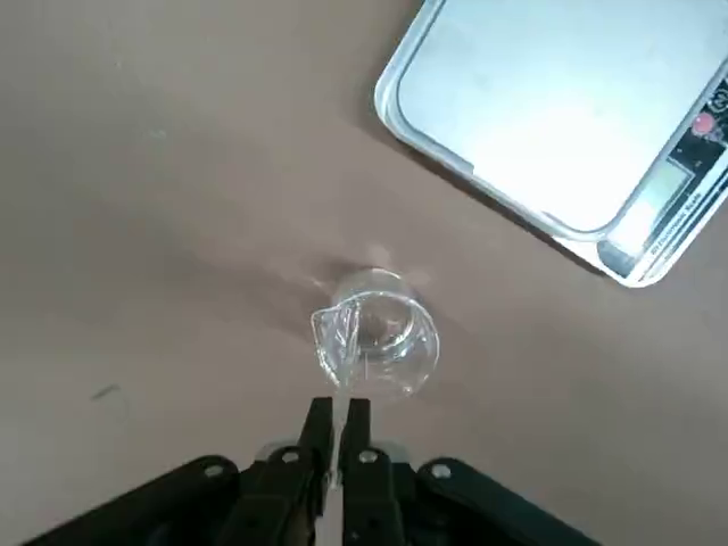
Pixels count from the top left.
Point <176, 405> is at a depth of 0.30 metres.
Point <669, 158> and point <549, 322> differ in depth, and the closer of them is point <669, 158>.
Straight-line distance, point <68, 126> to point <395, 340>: 0.23 metres.
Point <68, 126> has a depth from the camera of 0.26 metres.
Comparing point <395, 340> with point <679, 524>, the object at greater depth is point <679, 524>.
